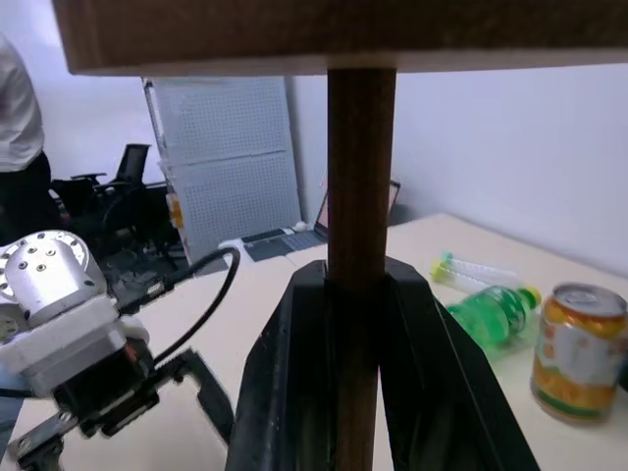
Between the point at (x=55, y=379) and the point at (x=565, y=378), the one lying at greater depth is the point at (x=565, y=378).
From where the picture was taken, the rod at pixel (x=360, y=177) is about 7 centimetres away.
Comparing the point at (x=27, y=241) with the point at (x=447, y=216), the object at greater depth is the point at (x=447, y=216).
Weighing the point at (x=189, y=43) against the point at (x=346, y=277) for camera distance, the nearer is the point at (x=189, y=43).
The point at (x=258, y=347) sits 7 centimetres from the camera.
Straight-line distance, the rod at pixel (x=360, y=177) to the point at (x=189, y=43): 4 centimetres.
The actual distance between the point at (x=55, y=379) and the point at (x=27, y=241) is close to 10 centimetres.
